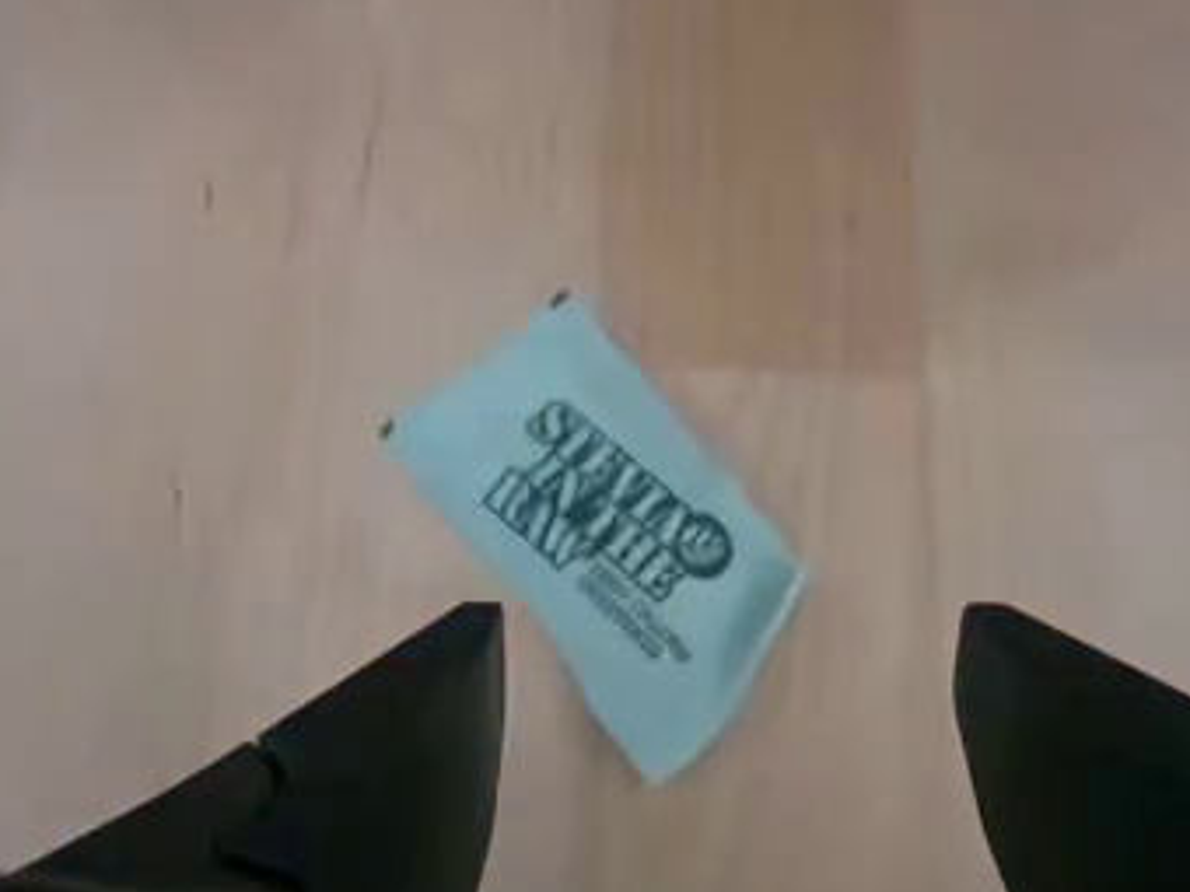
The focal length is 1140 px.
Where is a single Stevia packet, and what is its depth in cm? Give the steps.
Location: (600, 533)
Endpoints: (479, 357), (744, 696)
Span in the image = sqrt((744 - 479)^2 + (696 - 357)^2) = 430 px
Actual span: about 6.0 cm
Depth = focal length * actual span / span in the image = 1140 * 6.0 / 430 = 15.9 cm
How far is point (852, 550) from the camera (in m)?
0.16
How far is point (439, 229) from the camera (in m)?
0.17
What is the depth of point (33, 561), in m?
0.16
